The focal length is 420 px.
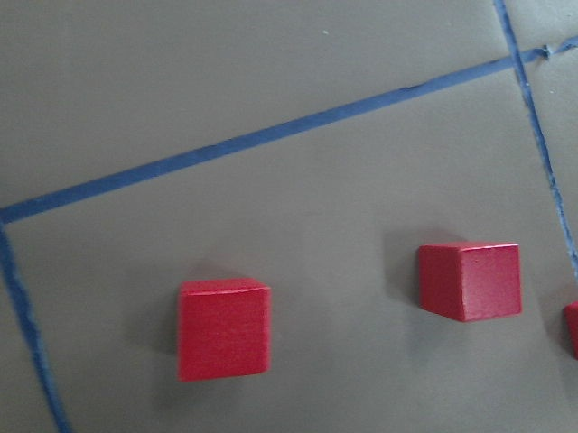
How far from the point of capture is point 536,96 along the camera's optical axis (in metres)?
0.356

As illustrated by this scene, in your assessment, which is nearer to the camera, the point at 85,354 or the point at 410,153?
the point at 85,354

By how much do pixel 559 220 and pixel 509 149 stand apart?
0.077 m

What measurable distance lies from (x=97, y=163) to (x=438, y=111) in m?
0.252

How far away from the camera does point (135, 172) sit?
0.268 meters

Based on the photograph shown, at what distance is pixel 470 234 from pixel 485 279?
6.3cm

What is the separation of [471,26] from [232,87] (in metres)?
0.206

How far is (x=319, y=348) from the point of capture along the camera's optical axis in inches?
11.73

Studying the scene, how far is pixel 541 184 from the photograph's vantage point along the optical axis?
0.354 m

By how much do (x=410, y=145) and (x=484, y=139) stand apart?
68 millimetres

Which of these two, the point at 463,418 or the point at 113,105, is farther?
the point at 463,418

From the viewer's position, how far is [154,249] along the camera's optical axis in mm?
270

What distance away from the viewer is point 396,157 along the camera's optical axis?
0.319m

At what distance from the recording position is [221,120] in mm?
284

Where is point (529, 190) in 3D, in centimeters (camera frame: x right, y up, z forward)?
(20.1, 2.4, 35.1)

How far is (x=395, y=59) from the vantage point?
32.1 cm

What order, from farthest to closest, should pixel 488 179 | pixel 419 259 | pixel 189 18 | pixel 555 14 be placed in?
pixel 555 14
pixel 488 179
pixel 419 259
pixel 189 18

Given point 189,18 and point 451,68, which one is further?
point 451,68

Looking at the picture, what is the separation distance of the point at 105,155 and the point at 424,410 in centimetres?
29.1

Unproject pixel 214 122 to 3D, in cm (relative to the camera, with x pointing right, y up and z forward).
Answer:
(-5.0, 6.5, 28.3)

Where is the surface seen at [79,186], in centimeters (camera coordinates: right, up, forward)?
(-12.9, 2.0, 25.9)

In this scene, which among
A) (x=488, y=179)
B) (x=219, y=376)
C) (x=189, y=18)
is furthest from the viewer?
(x=488, y=179)

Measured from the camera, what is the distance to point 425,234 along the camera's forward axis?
0.324 meters
